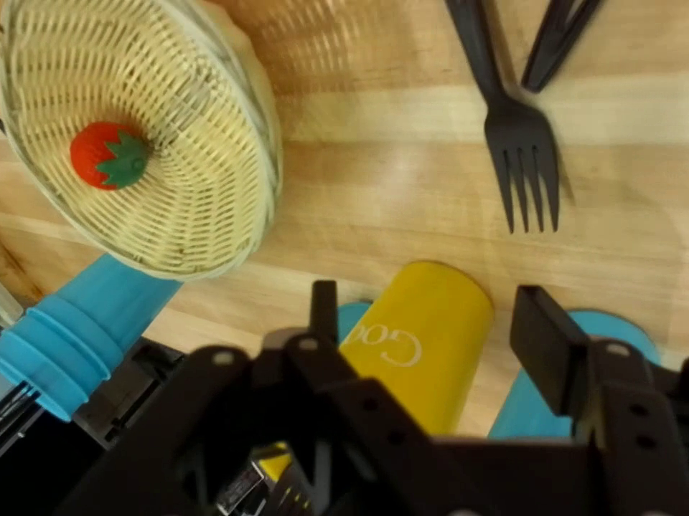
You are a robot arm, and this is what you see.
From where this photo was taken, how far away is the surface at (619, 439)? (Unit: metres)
approx. 0.087 m
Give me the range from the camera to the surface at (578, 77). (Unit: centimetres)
approx. 18.4 cm
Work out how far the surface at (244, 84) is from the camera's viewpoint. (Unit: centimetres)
approx. 19.6 cm
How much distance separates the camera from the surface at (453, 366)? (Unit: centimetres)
approx. 25.6 cm
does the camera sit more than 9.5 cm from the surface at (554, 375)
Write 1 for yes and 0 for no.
1
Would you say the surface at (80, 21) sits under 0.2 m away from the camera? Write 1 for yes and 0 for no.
0
